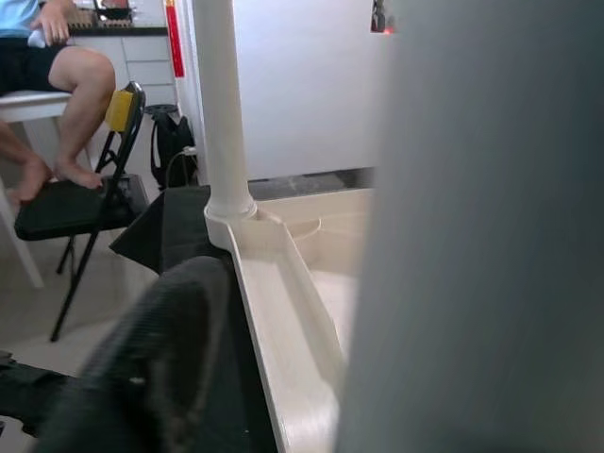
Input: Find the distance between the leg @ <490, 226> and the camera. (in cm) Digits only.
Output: 7.4
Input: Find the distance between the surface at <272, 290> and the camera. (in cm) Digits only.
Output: 32.6
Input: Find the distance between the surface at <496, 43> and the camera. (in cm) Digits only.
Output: 7.3
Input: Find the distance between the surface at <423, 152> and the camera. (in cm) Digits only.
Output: 8.7
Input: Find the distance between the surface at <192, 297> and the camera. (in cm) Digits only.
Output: 8.7
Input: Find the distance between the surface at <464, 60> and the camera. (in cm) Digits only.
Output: 7.8
